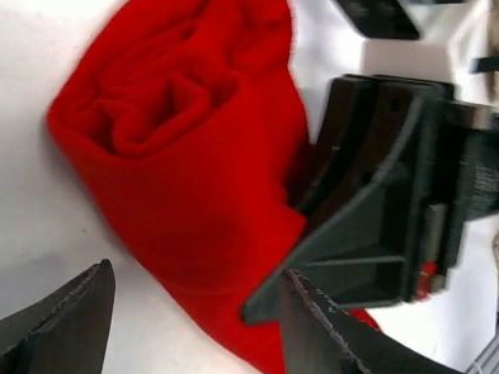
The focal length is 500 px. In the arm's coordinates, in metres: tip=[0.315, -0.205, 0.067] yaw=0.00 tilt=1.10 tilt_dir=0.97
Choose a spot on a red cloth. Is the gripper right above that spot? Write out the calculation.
Red cloth: at (175, 119)
Spot straight below the gripper: (86, 257)
Offset right in the image ≈ 0.003 m
Offset up in the image ≈ 0.048 m
Image right, in the arm's axes = (cos(yaw), sin(yaw)) = (cos(0.00), sin(0.00)) = (1.000, 0.000)
Image up, in the arm's axes = (-sin(yaw), cos(yaw)) = (0.000, 1.000)
Move = offset right × image right + offset up × image up = 0.003 × (1.000, 0.000) + 0.048 × (0.000, 1.000) = (0.003, 0.048) m
Target = tip + move = (0.315, -0.205) + (0.003, 0.048) = (0.318, -0.157) m
Length of the move = √(0.003² + 0.048²) = 0.048 m
Lined up (within 0.02 m)? 0.048 ≥ 0.02, so no
